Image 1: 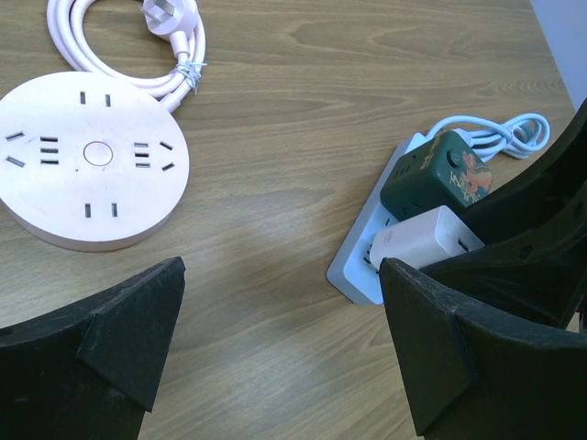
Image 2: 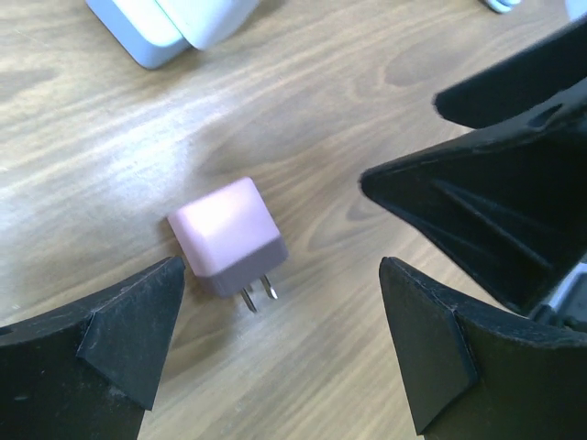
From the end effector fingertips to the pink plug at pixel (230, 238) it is 0.028 meters.
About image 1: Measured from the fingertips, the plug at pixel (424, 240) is 0.105 meters away.
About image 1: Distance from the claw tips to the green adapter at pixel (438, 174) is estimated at 0.152 meters.
